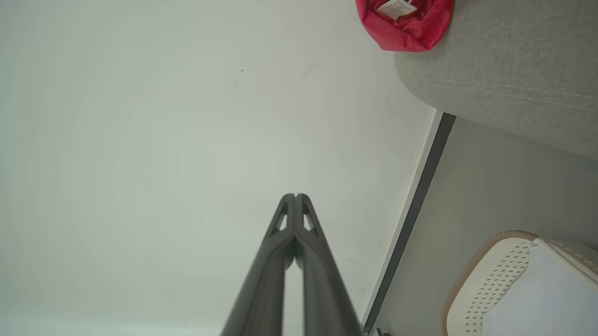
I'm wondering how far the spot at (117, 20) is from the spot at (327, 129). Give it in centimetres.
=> 55.6 centimeters.
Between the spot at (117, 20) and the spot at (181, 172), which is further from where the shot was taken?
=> The spot at (181, 172).
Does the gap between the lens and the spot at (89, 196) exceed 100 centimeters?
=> No.
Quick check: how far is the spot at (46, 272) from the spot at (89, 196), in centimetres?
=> 44.9 centimeters.
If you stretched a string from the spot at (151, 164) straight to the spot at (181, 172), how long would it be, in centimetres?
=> 8.5 centimeters.
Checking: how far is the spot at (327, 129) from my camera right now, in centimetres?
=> 63.4 centimeters.
